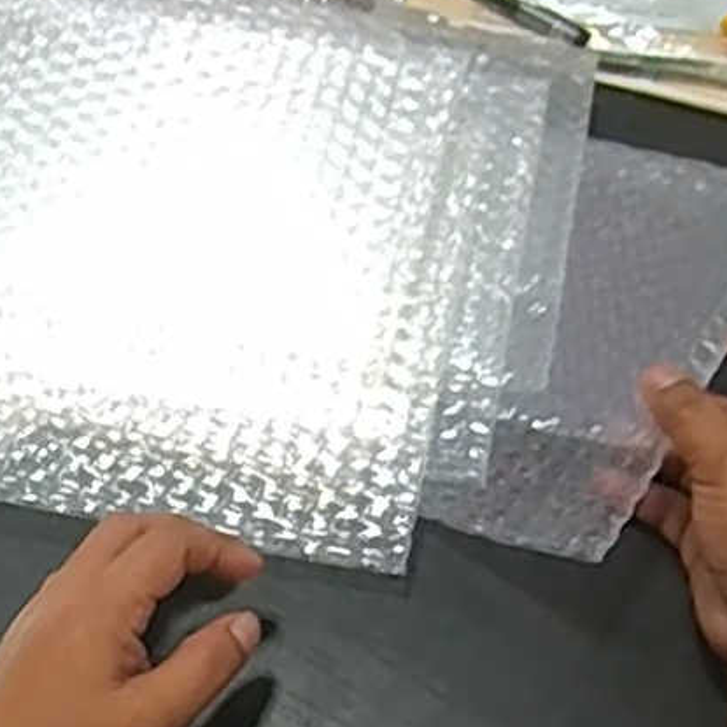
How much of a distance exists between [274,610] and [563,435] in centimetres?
13.5

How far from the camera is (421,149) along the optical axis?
1.681 feet

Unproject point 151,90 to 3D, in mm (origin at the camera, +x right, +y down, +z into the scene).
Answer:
(-99, -128, 529)

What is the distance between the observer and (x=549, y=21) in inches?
25.41

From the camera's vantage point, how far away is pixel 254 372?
46.1 cm

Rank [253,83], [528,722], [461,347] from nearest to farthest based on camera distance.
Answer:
[528,722] < [461,347] < [253,83]

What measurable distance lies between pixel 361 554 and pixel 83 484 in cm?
11.3

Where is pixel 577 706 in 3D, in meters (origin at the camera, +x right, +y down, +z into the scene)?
(0.077, 0.124, 0.395)

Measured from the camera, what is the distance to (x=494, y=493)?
1.438 ft

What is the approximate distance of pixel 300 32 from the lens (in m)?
0.552

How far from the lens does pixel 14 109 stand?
524 millimetres

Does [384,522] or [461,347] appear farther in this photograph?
[461,347]

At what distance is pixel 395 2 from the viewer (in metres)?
0.650

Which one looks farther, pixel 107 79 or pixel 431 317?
pixel 107 79

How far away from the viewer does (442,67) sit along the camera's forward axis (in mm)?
543

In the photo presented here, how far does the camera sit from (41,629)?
35.9cm

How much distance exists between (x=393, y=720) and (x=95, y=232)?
0.246m

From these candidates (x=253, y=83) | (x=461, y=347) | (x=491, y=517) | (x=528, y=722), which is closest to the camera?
(x=528, y=722)

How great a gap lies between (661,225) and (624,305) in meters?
0.053

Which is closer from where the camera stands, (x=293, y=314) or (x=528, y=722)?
(x=528, y=722)

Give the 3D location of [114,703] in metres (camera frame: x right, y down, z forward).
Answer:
(-0.078, 0.107, 0.347)
